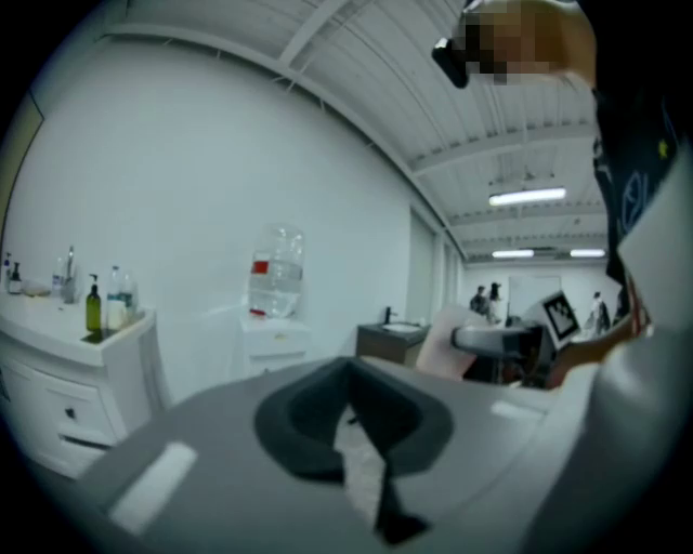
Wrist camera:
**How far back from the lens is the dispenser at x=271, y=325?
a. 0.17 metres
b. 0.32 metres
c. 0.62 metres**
c

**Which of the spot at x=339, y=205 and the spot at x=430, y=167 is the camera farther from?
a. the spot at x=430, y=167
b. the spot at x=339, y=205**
a

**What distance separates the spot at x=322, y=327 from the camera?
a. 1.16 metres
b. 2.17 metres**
a

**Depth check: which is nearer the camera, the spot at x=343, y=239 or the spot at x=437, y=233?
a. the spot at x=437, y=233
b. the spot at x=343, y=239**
b

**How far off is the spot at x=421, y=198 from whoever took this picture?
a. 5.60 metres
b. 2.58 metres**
b

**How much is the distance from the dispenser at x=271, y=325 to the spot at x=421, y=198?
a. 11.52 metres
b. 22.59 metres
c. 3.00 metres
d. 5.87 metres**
c

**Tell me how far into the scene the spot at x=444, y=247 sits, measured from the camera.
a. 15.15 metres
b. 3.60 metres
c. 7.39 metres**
b

